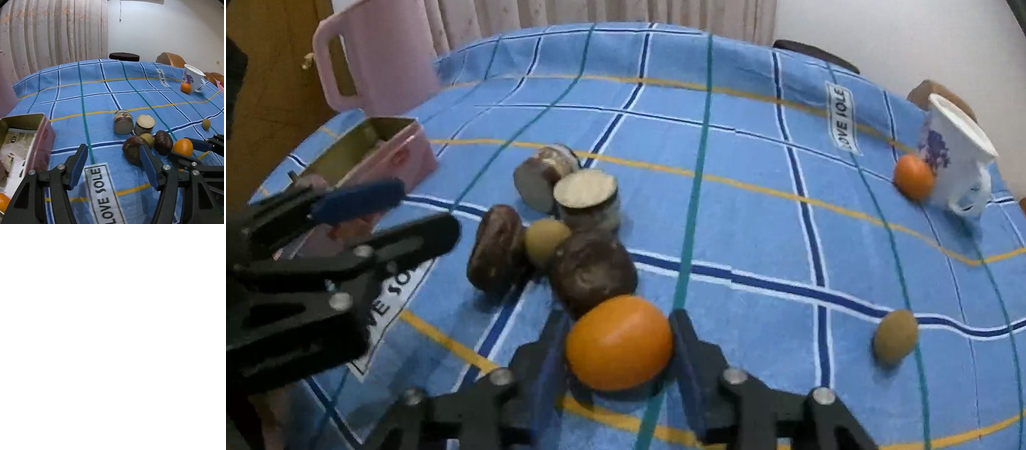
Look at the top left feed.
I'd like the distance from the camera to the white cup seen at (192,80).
about 0.320 m
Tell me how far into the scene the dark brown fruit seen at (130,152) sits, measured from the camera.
about 0.134 m
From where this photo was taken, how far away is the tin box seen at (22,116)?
about 0.148 m
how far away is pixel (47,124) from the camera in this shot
about 0.151 m
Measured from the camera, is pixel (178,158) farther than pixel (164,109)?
no
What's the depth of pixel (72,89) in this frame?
about 0.308 m
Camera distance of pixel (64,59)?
about 1.148 m
